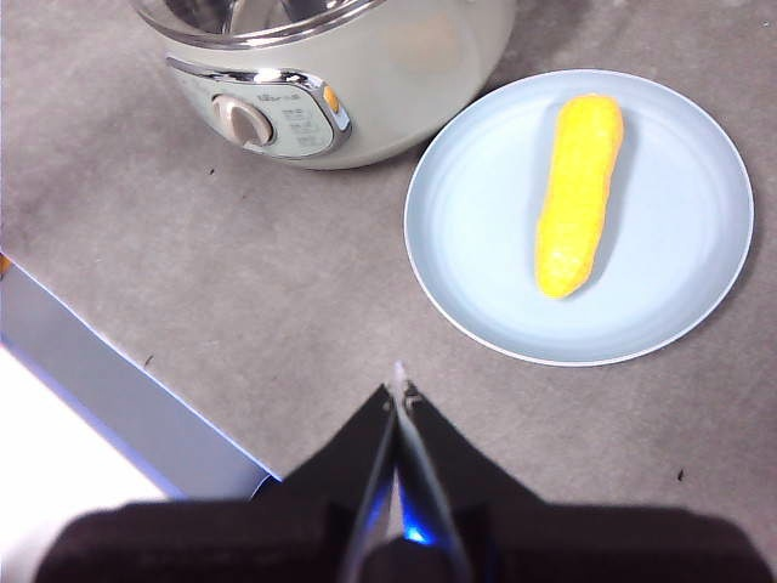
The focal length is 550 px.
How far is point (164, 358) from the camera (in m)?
0.391
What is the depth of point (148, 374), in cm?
38.9
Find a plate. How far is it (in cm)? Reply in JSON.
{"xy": [680, 304], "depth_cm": 31.0}
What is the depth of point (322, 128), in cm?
32.9
